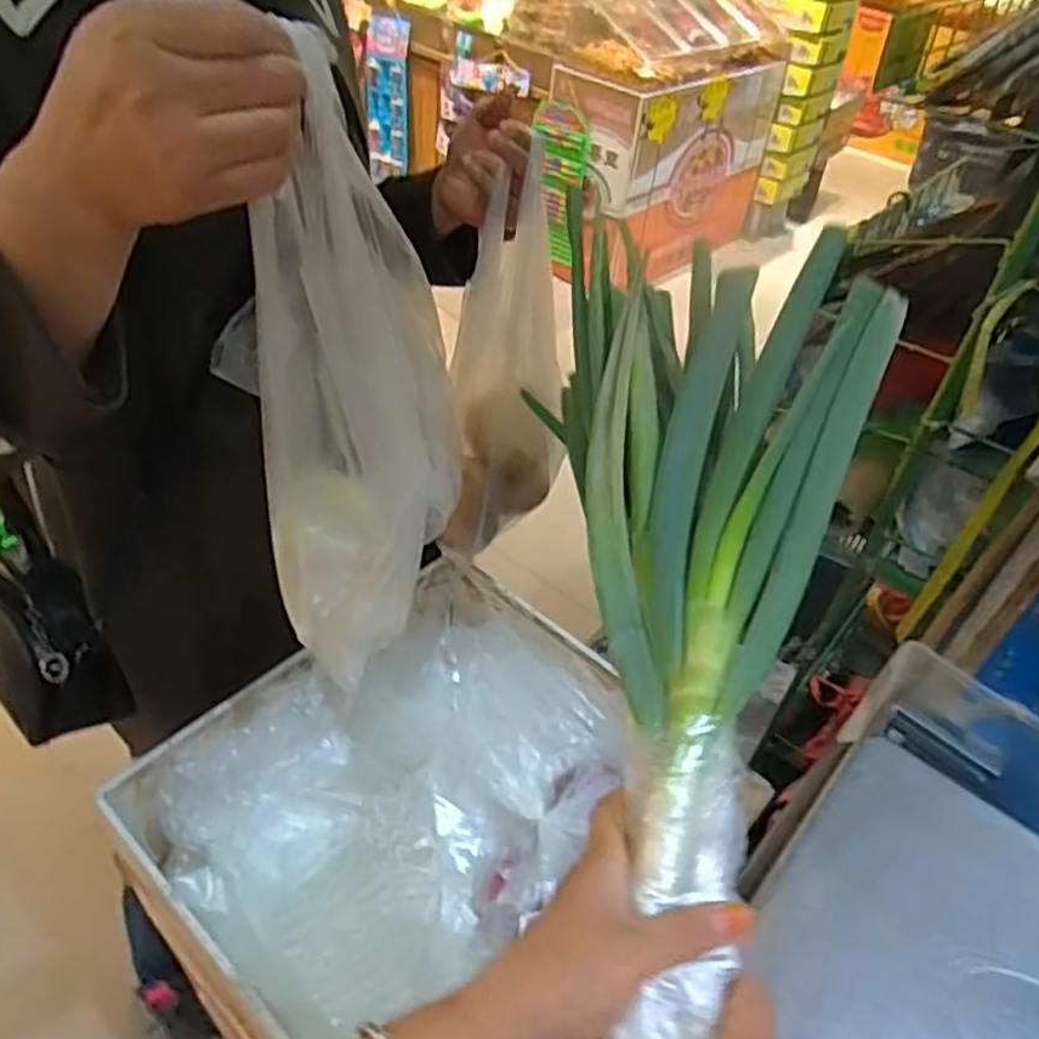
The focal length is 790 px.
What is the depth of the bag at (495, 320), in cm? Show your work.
Edges: (533, 134), (514, 521)
Real size ≈ 35.6 cm
Size in pixels = √((533 - 514)² + (521 - 134)²) = 387 px
Depth = focal length × real size / size in pixels = 790 × 35.6 / 387 = 72.7 cm
